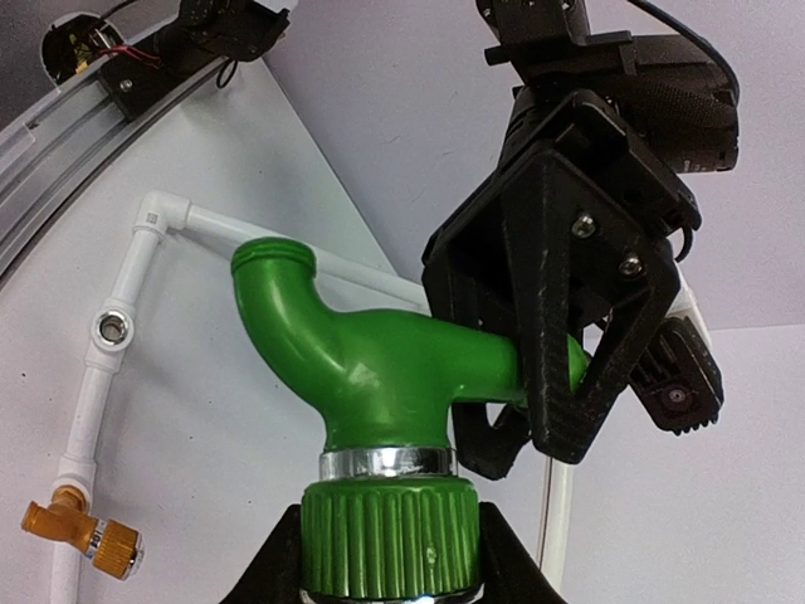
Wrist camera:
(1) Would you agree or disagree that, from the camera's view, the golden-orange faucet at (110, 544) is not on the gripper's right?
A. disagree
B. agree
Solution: B
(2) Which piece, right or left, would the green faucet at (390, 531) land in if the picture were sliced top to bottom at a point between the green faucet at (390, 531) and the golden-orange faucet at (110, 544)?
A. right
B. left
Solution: A
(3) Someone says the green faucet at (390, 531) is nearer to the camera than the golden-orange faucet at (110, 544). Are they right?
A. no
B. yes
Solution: B
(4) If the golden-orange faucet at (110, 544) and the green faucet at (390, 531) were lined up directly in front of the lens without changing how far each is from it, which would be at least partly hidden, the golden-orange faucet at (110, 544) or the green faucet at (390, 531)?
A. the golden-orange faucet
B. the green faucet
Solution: A
